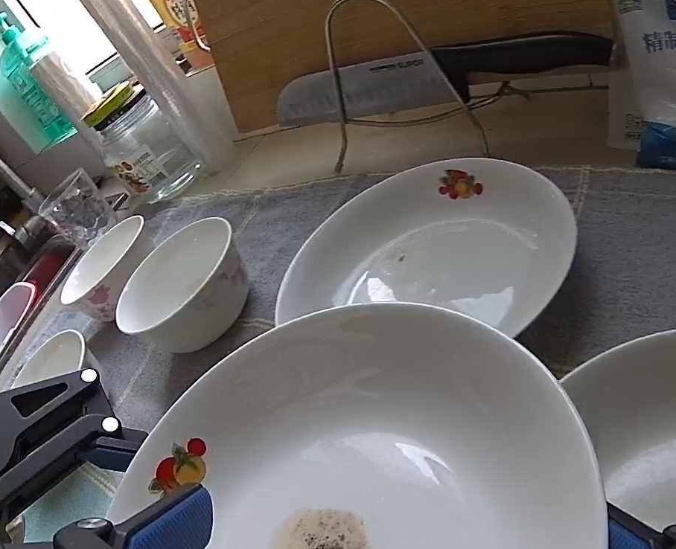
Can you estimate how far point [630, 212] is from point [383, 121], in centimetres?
~28 cm
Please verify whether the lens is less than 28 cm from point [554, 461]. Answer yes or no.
Yes
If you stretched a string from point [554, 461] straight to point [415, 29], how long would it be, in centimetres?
I'd say 35 cm.
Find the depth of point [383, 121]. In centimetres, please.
Its depth is about 52 cm.
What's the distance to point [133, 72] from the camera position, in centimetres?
Roughly 56 cm from the viewpoint.
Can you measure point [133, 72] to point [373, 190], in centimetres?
They're about 36 cm apart.
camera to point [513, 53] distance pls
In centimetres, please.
I'd estimate 34 cm.
